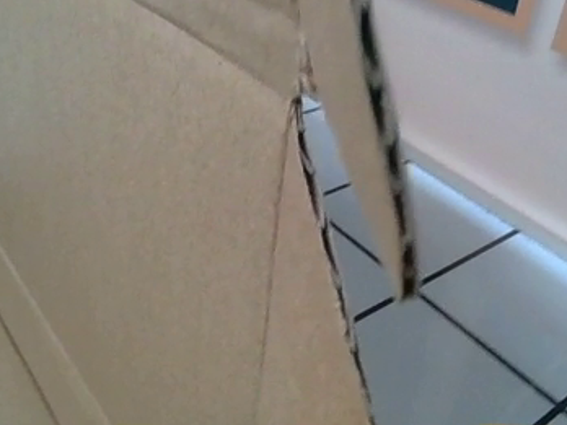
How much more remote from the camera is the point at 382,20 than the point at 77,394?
Approximately 267 millimetres.
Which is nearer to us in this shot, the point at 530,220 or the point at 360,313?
The point at 360,313.
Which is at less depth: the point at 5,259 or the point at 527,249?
The point at 5,259.
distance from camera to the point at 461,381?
Approximately 309 millimetres.
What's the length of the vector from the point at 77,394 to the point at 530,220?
Approximately 307 millimetres.
